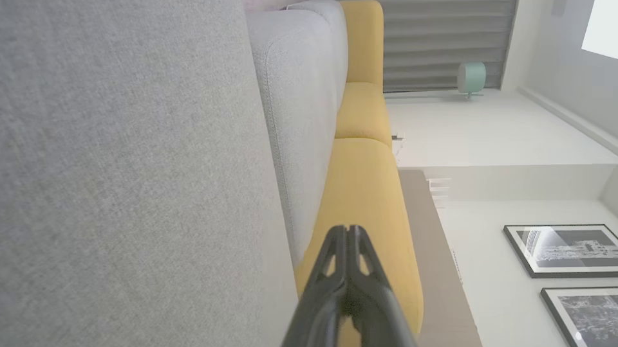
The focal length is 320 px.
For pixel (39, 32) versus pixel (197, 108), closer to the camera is pixel (39, 32).
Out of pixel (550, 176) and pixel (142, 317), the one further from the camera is pixel (550, 176).
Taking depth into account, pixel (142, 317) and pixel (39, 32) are 0.148 metres apart.
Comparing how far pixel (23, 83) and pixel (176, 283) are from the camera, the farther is pixel (176, 283).
